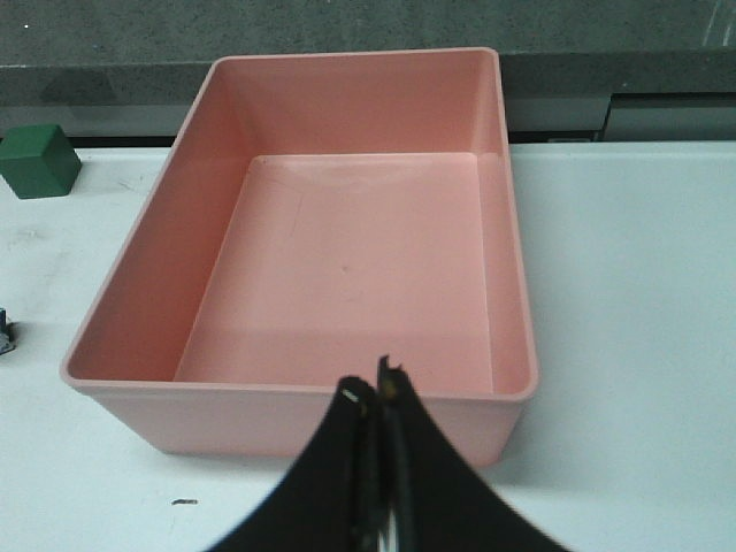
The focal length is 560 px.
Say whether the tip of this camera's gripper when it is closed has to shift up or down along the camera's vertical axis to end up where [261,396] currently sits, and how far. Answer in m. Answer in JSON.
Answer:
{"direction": "down", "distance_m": 0.033}

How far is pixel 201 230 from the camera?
1.453 ft

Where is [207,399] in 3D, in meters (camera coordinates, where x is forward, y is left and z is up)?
(0.286, 0.079, -0.069)

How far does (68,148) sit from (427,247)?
0.361 m

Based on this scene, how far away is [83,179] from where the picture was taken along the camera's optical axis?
0.559m

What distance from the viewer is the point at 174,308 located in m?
0.397

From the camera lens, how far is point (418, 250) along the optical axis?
456mm

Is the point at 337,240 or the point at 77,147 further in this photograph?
the point at 77,147

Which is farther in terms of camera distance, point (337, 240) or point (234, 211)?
point (234, 211)

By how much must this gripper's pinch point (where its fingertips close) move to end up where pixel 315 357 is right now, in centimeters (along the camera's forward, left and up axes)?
(28.0, 3.7, -3.4)

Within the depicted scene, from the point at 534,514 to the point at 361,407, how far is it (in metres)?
0.269

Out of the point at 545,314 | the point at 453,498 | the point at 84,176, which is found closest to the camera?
the point at 453,498

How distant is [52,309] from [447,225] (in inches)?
12.77

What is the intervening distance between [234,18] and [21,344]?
34.9cm

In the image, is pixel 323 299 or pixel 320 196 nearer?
pixel 323 299

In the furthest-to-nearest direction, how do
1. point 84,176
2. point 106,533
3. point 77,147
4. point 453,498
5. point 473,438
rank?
point 77,147, point 84,176, point 106,533, point 473,438, point 453,498

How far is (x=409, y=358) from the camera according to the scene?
1.279 feet

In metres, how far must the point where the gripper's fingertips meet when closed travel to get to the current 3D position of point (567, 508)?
0.255

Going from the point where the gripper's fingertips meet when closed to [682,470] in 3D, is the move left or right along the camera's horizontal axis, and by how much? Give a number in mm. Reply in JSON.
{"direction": "right", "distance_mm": 180}

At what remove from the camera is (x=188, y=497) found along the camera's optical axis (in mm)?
343

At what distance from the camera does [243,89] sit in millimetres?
502

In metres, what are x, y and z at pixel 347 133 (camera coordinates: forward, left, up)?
(0.528, 0.015, 0.120)

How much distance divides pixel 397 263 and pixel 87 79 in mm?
338

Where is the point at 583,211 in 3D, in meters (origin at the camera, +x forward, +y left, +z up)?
(0.473, -0.182, 0.043)

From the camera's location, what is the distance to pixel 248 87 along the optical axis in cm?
50.1

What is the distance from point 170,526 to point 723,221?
1.493ft

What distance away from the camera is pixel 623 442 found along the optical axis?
34.3 cm
